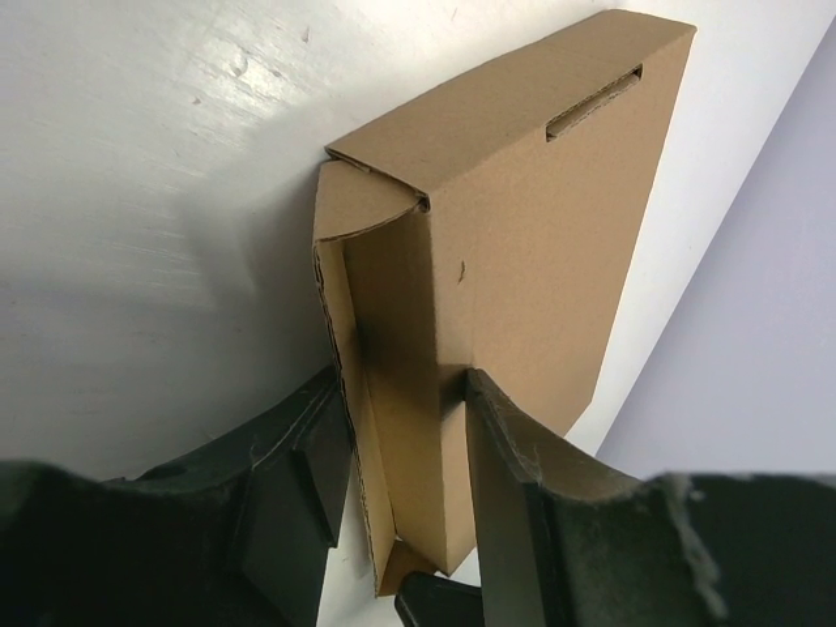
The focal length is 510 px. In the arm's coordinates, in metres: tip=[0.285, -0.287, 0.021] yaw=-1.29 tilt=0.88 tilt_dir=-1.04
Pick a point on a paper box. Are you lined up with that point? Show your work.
Paper box: at (523, 261)
Spot straight below the gripper: (407, 374)
Gap right in the picture ≈ 0.027 m
Gap up in the picture ≈ 0.033 m
Picture right, in the arm's axes = (cos(yaw), sin(yaw)) = (cos(-1.29), sin(-1.29)) = (0.277, -0.961)
Picture up, in the arm's axes = (-sin(yaw), cos(yaw)) = (0.961, 0.277)
Move = gap right · picture right + gap up · picture up = 0.027 · (0.277, -0.961) + 0.033 · (0.961, 0.277) = (0.039, -0.017) m
New position = tip + move = (0.285, -0.287) + (0.039, -0.017) = (0.324, -0.304) m
Distance to move = √(0.039² + (-0.017)²) = 0.043 m
Lined up (within 0.02 m)? 0.043 ≥ 0.02, so no
